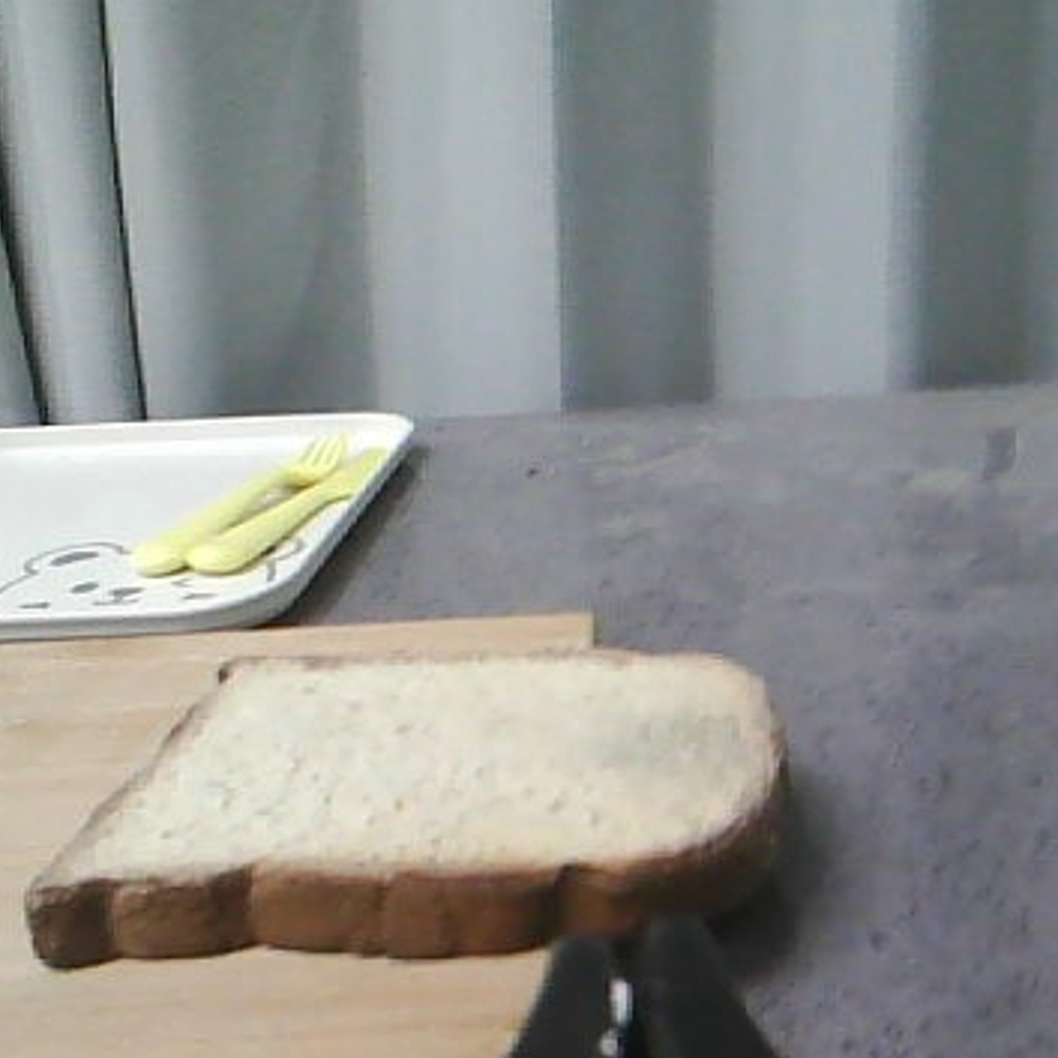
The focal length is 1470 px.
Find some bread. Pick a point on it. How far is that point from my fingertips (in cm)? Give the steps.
Where the fingertips would meet: pixel (654, 1042), depth ≈ 11.7 cm
Bread: pixel (424, 804), depth ≈ 29.4 cm
Ahead = object depth − fingertip depth = 29.4 − 11.7 = 17.7 cm
Right of the fingertips ≈ -4.1 cm
Down from the fingertips ≈ 0.2 cm
Total distance = √(ahead² + right² + down²) = √(17.7² + (-4.1)² + 0.2²) = 18.2 cm
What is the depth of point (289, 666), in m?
0.367
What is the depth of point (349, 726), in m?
0.331
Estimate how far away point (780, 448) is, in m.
0.663
